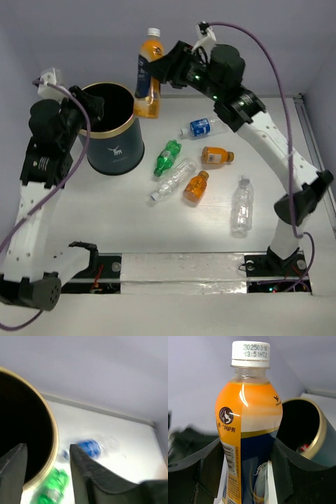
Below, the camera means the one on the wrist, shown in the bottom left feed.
The forward offset of the green bottle at [48, 496] from the gripper's fingertips along the approach axis is 0.09 meters.
